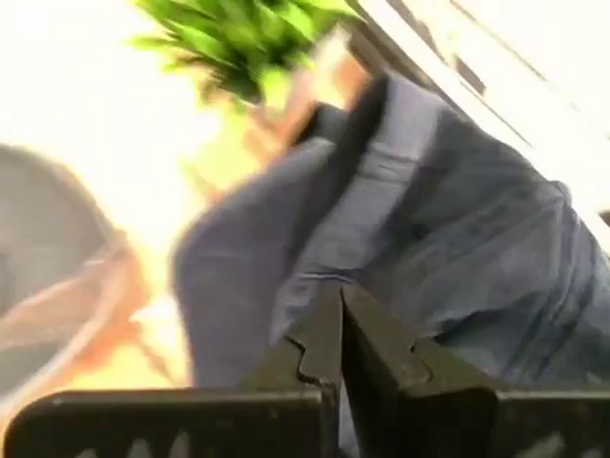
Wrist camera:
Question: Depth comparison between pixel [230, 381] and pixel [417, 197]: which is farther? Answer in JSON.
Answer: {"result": "pixel [230, 381]"}

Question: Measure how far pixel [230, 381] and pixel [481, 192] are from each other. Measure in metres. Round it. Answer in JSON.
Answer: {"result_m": 0.14}

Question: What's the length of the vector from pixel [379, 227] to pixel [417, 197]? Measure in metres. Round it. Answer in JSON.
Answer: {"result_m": 0.02}

